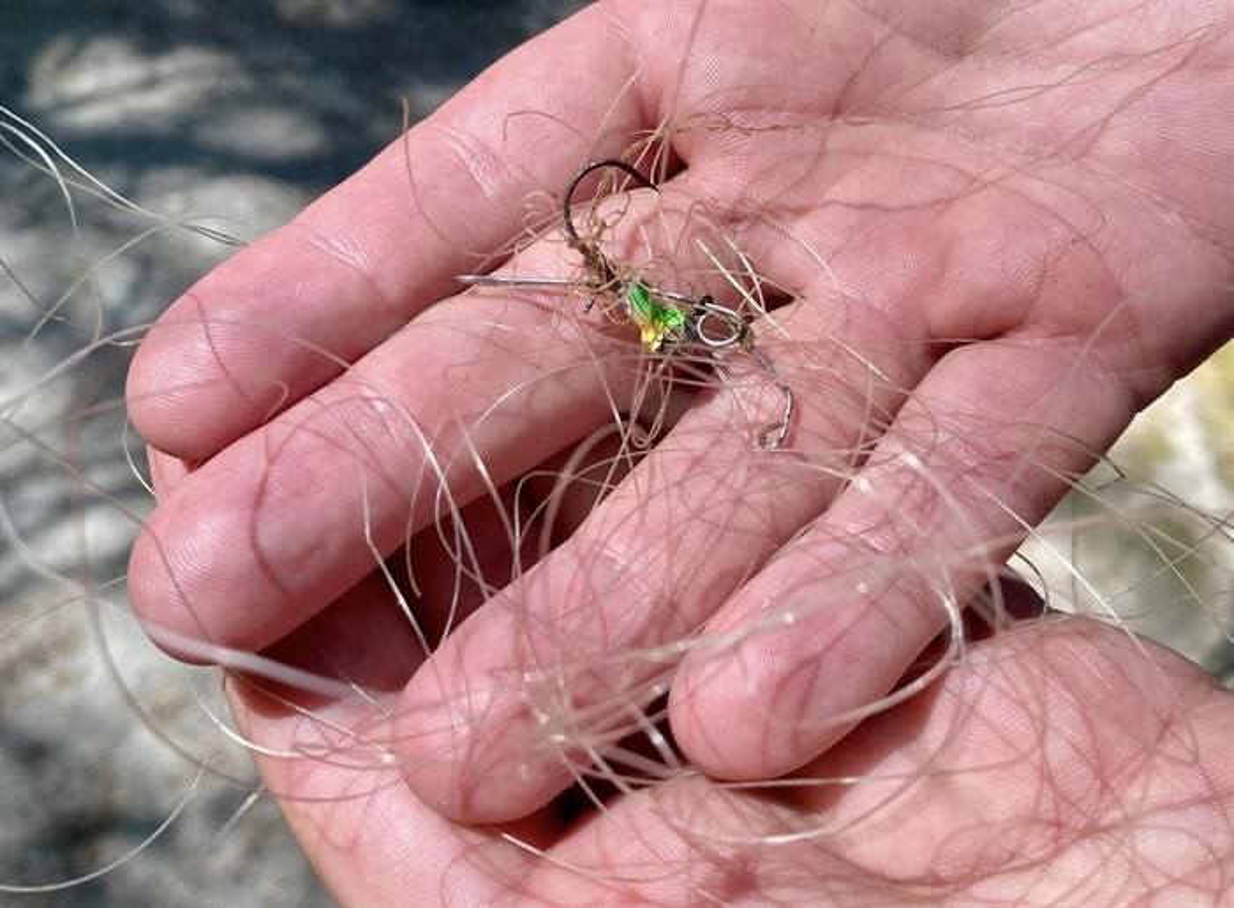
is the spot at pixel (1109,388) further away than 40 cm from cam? no
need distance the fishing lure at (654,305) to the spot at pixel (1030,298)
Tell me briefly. About 3.7 cm apart.
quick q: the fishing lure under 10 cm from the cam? no
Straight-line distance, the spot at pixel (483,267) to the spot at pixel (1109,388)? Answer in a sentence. It's about 6.4 cm.
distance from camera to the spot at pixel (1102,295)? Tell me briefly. 17.8 cm.
